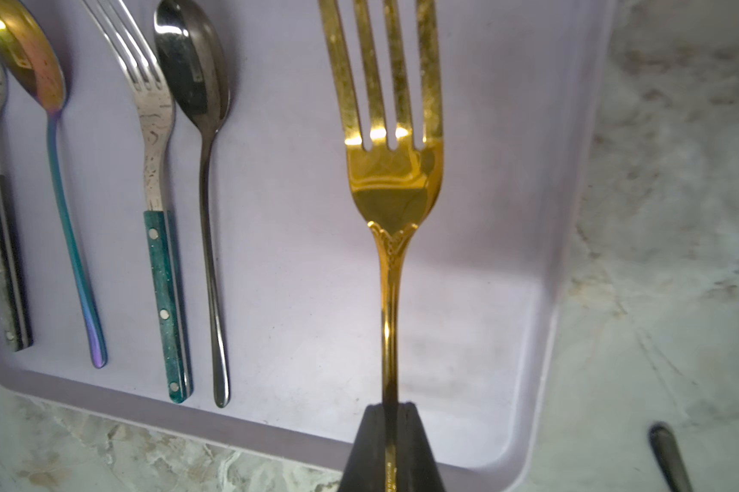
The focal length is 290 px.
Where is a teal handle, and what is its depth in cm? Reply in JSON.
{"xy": [162, 245], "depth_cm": 16.7}
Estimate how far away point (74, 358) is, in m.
0.21
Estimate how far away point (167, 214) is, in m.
0.17
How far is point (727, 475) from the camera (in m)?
0.14
